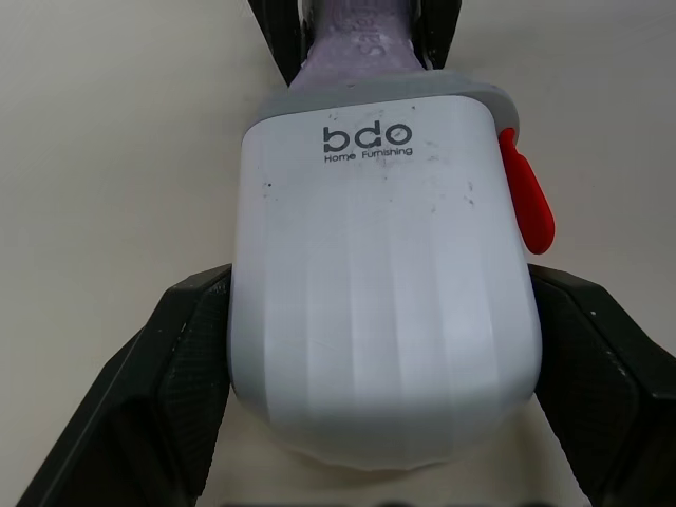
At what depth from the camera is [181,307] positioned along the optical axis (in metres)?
0.07

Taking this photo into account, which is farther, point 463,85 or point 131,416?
point 463,85

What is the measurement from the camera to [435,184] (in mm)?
81

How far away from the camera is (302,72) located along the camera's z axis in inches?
4.81

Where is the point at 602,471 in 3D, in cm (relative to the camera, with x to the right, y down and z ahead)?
(4.1, 3.4, 6.4)

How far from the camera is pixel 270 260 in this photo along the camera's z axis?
3.08 inches

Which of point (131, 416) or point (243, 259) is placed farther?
point (243, 259)

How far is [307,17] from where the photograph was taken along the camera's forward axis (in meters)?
0.13

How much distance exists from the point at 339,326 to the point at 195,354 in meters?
0.03

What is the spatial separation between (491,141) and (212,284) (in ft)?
0.22

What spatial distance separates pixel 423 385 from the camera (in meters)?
0.07

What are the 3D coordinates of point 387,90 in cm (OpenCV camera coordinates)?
(1.1, -3.5, 9.1)

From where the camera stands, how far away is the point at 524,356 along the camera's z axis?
0.229ft

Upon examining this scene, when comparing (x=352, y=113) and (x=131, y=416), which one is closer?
(x=131, y=416)

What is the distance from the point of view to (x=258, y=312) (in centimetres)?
7.5

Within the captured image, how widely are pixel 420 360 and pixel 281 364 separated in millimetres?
23

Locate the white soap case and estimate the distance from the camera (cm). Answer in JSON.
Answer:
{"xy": [379, 307], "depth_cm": 7.1}

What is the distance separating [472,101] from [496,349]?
0.177 ft
